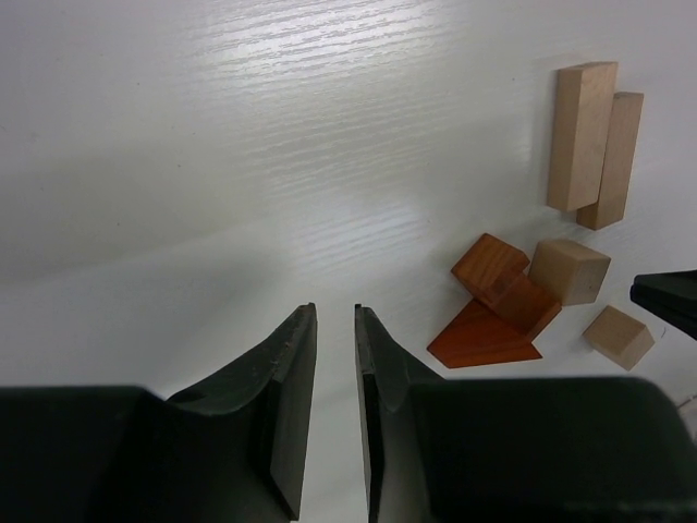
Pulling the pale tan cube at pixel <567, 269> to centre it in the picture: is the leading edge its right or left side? left
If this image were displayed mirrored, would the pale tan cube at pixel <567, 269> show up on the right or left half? left
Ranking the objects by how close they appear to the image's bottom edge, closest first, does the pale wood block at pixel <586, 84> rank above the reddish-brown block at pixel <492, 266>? no
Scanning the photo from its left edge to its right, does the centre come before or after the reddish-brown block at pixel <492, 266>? before
